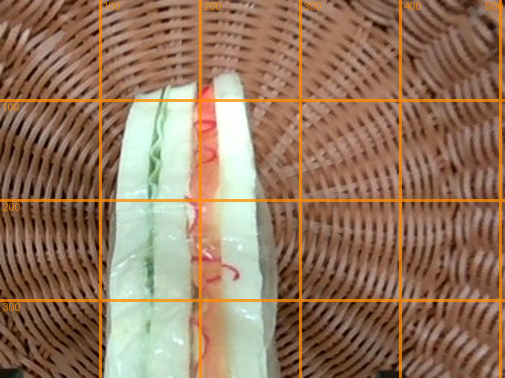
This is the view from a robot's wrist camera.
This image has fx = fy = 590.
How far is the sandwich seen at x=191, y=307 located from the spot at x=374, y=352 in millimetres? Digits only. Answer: 127
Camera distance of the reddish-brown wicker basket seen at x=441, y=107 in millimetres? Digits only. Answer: 257
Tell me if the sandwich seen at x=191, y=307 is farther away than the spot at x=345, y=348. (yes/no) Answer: no
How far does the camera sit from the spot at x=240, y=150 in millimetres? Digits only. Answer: 210
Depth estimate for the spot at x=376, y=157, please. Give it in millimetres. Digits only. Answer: 256
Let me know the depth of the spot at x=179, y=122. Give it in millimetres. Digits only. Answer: 216
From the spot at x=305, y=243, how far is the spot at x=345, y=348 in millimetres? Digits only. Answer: 53
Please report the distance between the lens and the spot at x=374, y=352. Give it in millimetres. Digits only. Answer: 274
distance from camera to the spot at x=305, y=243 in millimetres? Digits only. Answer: 265
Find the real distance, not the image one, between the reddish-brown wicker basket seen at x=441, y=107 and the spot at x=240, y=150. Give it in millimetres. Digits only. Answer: 101
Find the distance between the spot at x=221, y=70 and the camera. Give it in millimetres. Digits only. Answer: 255
